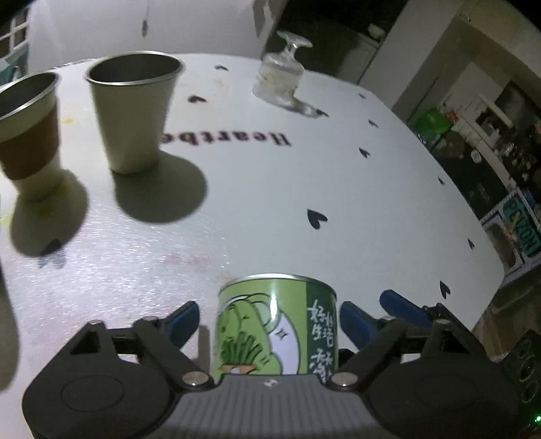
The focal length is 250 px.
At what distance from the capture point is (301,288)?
11.8 cm

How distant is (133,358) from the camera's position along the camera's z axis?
0.134 metres

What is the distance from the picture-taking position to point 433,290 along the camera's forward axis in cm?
26.7

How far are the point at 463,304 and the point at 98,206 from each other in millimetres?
455

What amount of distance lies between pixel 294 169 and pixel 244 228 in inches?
4.46

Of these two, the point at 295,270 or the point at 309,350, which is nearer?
the point at 309,350

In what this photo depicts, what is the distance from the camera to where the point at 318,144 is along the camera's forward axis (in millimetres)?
338

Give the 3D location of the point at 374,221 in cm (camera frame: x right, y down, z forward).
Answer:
(12.9, -3.1, 29.1)

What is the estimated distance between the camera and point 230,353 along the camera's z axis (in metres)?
0.109

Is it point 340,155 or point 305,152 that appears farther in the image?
point 340,155

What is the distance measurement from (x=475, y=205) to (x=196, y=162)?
5.317ft

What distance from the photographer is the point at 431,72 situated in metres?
1.173

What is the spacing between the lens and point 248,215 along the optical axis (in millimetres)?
228

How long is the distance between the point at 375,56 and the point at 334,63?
0.471 meters

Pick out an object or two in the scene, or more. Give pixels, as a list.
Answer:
- inverted glass (282, 76)

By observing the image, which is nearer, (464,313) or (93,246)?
(93,246)

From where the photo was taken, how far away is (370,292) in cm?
23.0

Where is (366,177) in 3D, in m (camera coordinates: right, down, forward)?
(0.140, -0.100, 0.338)
